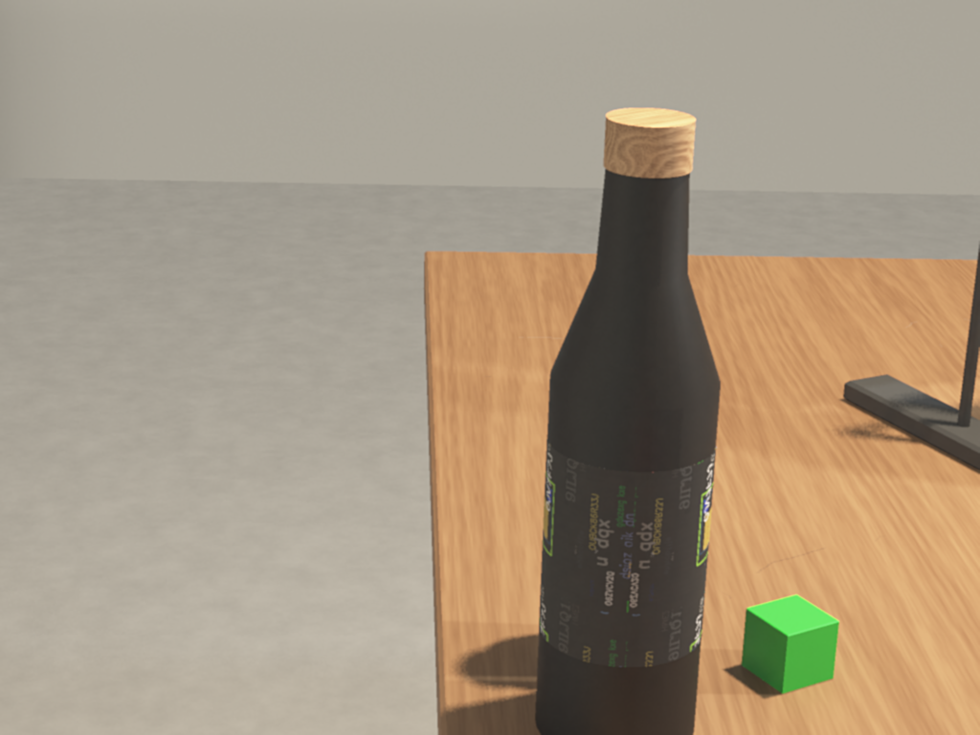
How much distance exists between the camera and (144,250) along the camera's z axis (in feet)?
14.688

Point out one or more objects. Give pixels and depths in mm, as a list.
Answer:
- block (790, 643): 715 mm

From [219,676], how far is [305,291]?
69.08 inches

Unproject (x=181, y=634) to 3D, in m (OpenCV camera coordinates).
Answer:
(-0.444, 0.385, 2.667)

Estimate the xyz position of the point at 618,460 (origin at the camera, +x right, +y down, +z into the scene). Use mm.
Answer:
(44, 32, 631)

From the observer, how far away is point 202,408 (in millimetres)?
3508

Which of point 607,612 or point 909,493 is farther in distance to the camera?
point 909,493

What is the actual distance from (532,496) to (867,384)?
0.762ft

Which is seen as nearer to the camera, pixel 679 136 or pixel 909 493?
pixel 679 136

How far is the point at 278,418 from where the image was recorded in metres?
3.469

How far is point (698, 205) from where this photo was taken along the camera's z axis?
503.1 centimetres

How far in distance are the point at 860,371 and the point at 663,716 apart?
0.451 m

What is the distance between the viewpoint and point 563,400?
638 millimetres

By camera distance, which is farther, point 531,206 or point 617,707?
point 531,206

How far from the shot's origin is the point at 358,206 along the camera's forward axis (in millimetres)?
4918

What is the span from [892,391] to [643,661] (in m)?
0.400

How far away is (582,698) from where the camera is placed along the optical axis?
26.20 inches

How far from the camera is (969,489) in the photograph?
0.917 metres
